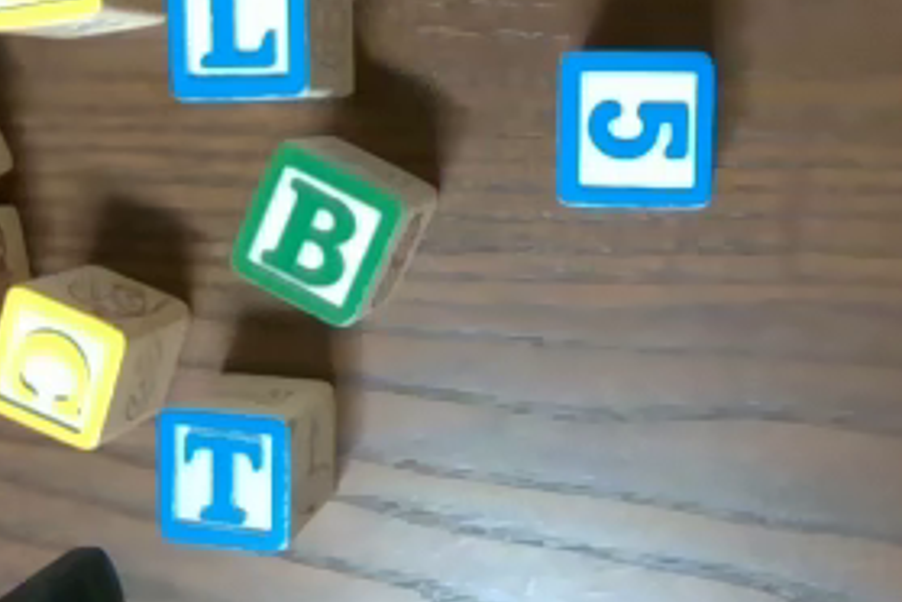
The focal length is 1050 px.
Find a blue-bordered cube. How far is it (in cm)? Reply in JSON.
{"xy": [632, 92], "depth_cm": 20.3}
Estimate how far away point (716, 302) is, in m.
0.235
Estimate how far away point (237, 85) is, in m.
0.216
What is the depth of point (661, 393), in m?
0.239
